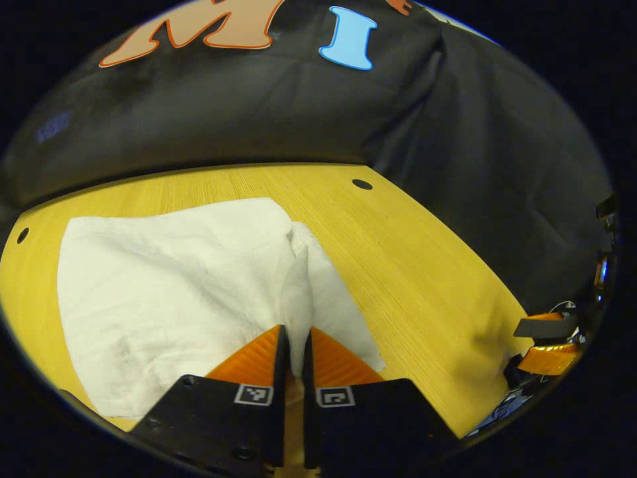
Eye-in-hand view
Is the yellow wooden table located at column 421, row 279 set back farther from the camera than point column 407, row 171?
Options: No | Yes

No

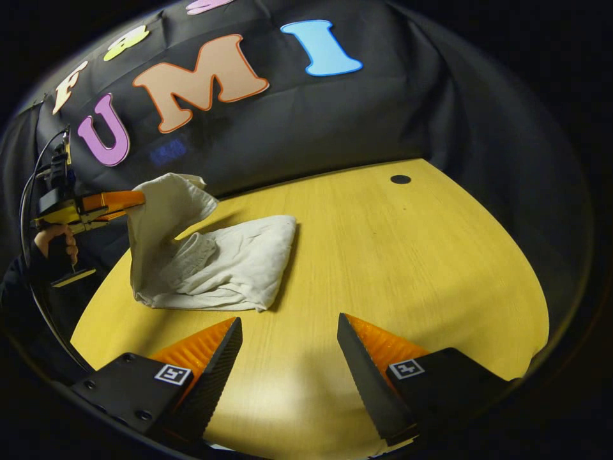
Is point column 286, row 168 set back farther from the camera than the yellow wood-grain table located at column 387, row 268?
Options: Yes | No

Yes

